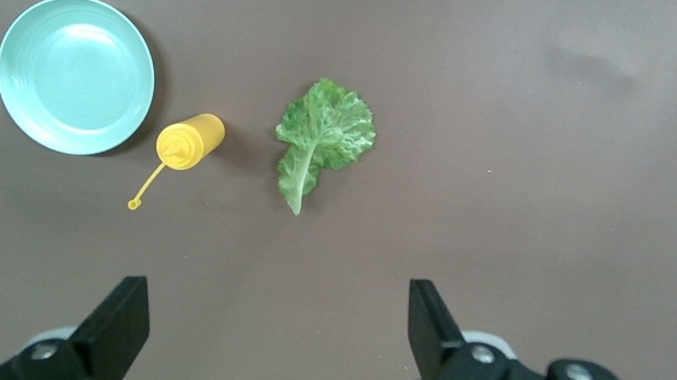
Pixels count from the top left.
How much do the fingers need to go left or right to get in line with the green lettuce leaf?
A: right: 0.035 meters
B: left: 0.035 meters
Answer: A
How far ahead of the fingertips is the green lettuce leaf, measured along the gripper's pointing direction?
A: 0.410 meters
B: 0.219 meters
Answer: A
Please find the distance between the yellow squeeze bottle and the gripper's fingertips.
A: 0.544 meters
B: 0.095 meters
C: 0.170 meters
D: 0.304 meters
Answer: D
